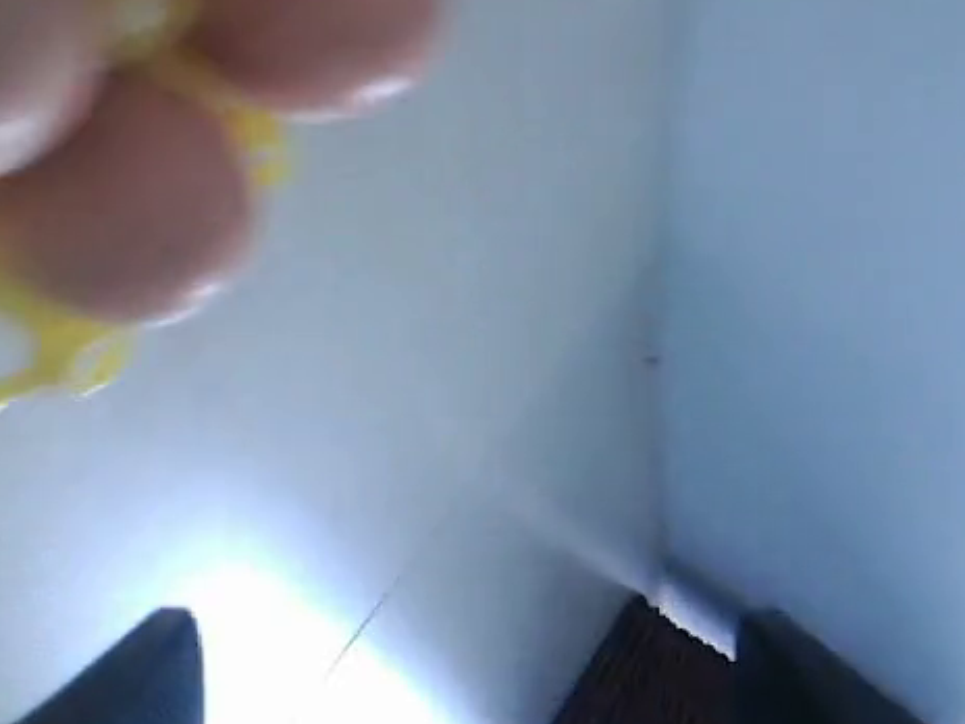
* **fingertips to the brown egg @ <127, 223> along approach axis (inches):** 2.7
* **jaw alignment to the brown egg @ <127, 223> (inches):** left 2.3, up 1.6
